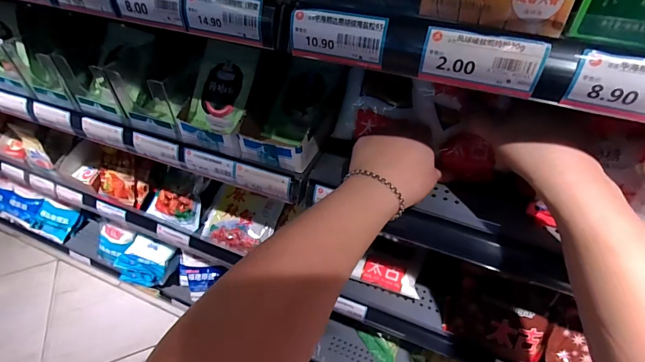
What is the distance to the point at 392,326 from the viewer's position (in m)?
0.554

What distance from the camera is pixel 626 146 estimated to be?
329 mm

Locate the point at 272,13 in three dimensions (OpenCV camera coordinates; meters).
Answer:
(-0.041, -0.136, 0.282)

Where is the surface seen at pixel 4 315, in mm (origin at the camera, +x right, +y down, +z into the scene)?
(-823, 349, 904)

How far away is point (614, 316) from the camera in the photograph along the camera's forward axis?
9.62 inches

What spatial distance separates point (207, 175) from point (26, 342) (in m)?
0.828

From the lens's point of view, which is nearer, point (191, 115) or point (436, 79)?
point (436, 79)

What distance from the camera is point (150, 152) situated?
48.3cm

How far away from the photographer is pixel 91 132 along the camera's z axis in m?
0.509

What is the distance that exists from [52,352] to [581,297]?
3.632 ft

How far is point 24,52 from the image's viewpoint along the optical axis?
1.651ft

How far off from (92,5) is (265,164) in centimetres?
23.6

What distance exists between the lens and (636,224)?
253mm

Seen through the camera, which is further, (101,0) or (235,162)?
(235,162)

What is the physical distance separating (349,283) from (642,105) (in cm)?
45.4

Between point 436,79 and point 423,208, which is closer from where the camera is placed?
point 436,79

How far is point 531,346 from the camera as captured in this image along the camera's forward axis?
48.2cm

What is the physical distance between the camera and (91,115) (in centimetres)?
49.1

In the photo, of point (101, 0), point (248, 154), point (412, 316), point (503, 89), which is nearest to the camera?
point (503, 89)

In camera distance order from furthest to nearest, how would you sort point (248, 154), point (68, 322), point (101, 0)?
point (68, 322) > point (248, 154) > point (101, 0)

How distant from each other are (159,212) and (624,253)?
685mm

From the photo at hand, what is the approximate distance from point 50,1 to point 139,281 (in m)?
0.631

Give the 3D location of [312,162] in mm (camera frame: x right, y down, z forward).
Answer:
(-13, -23, 436)
